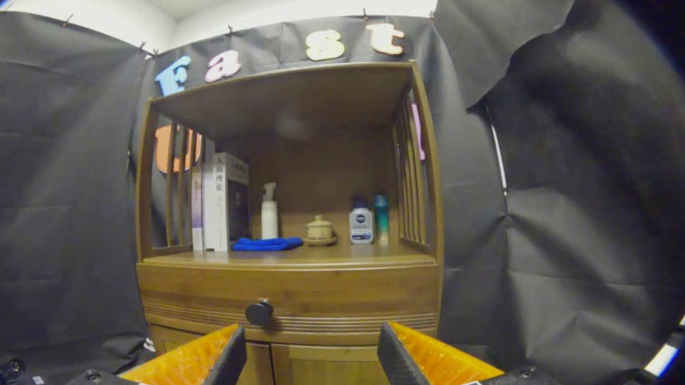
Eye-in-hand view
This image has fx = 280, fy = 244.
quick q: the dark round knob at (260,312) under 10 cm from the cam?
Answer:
No
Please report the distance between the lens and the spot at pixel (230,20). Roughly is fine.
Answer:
117 cm
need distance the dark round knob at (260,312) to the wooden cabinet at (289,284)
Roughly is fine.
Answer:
7 cm
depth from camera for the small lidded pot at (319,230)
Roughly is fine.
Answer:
80 cm
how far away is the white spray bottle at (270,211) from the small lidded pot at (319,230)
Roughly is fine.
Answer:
16 cm
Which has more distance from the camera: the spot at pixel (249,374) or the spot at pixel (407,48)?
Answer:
The spot at pixel (407,48)
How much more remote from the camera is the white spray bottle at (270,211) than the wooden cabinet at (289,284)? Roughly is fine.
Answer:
42 cm
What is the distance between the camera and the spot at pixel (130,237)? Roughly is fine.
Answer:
98 cm
